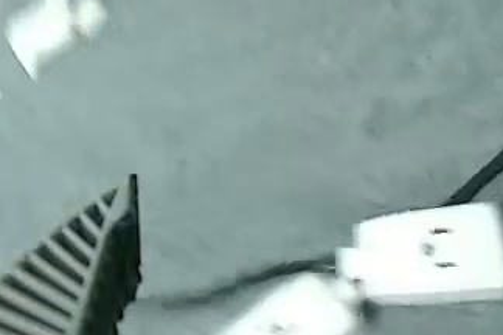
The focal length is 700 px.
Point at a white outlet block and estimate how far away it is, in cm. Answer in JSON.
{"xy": [433, 256], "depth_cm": 23.7}
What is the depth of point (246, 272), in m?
0.292
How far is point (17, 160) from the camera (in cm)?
39.5
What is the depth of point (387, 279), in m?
0.241
